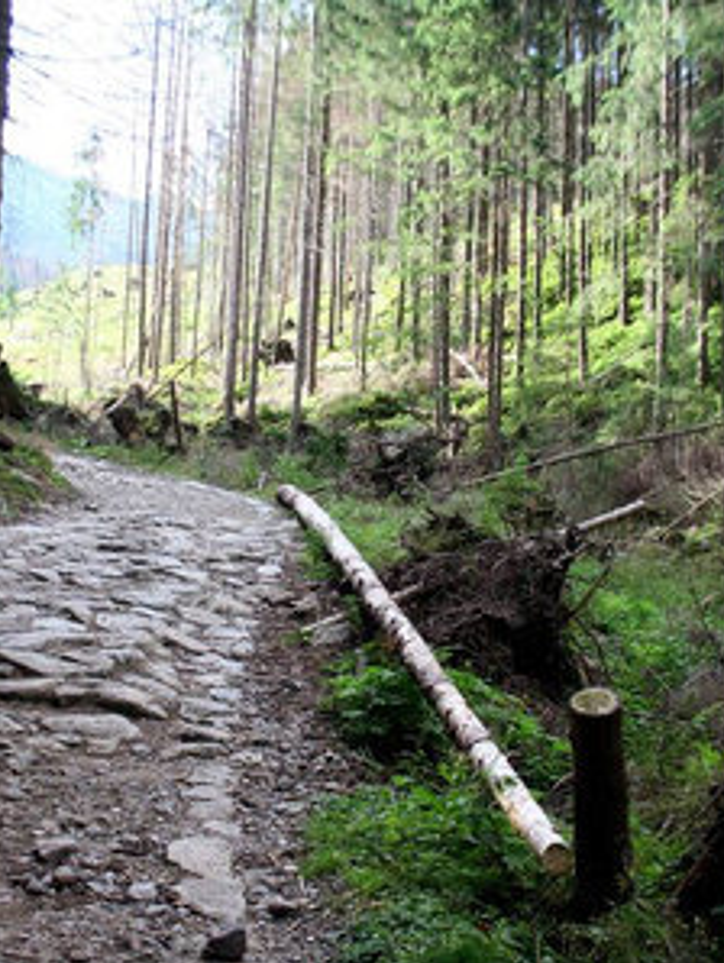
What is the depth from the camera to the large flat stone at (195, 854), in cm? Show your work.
Opposite edges: (166, 856), (232, 856)
Actual size across the line of sight: about 24.1 cm
Size in the image = 232 - 166 = 66 px
Focal length: about 920 px
Depth = focal length * actual size / size in the image = 920 * 24.1 / 66 = 335.9 cm
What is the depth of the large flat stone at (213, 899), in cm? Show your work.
Opposite edges: (177, 898), (245, 901)
Actual size across the line of sight: about 22.7 cm
Size in the image = sqrt((245 - 177)^2 + (901 - 898)^2) = 68 px
Depth = focal length * actual size / size in the image = 920 * 22.7 / 68 = 307.1 cm
